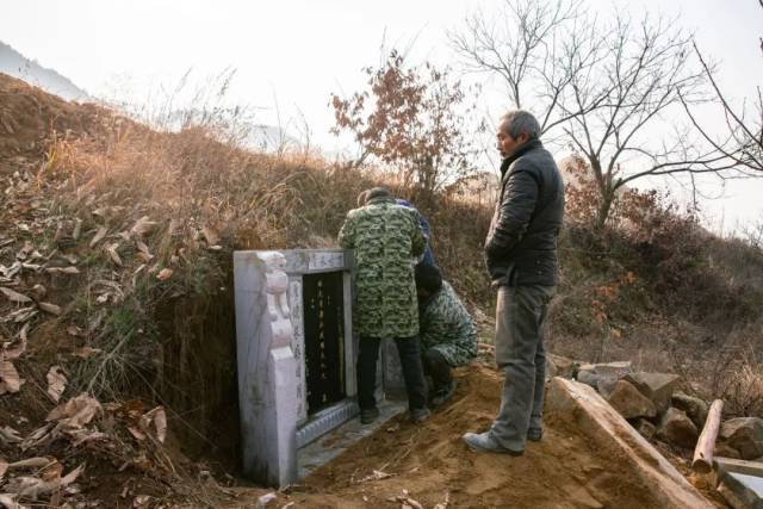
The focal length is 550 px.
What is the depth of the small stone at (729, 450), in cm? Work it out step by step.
Edges: (714, 449), (740, 453)
Actual size: about 21.9 cm
Size in pixels = sqrt((740 - 714)^2 + (453 - 449)^2) = 26 px
Distance = focal length * actual size / size in pixels = 550 * 21.9 / 26 = 463.3 cm
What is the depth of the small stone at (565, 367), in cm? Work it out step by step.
Edges: (545, 365), (580, 365)
Actual size: about 36.6 cm
Size in pixels = 580 - 545 = 35 px
Distance = focal length * actual size / size in pixels = 550 * 36.6 / 35 = 575.1 cm
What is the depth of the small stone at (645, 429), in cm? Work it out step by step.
Edges: (634, 420), (655, 438)
Actual size: about 24.7 cm
Size in pixels = sqrt((655 - 634)^2 + (438 - 420)^2) = 28 px
Distance = focal length * actual size / size in pixels = 550 * 24.7 / 28 = 485.2 cm
